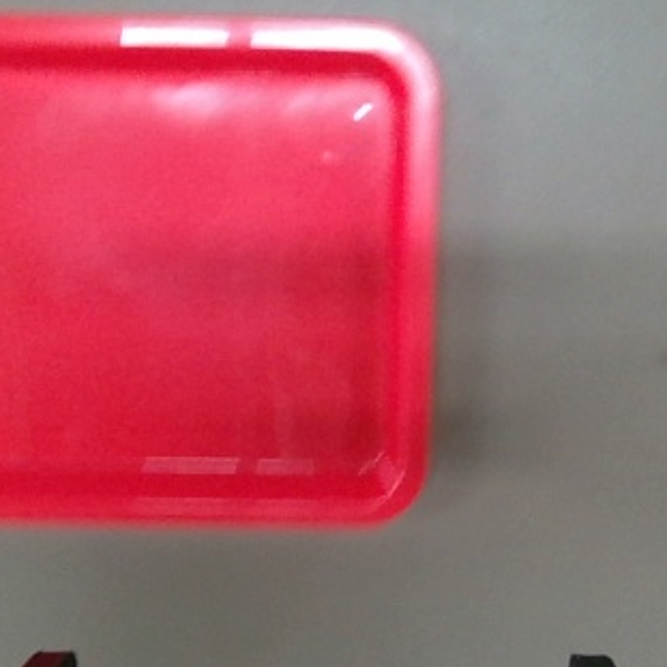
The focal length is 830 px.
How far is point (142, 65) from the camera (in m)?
0.42
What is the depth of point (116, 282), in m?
0.45
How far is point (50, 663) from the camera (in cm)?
14.3
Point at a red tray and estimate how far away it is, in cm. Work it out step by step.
Location: (106, 262)
Edge pixels: (86, 515), (93, 17)
Size in pixels = √((93 − 86)² + (515 − 17)²) = 498 px
Actual size ≈ 25.8 cm
Depth = focal length × actual size / size in pixels = 830 × 25.8 / 498 = 43.0 cm
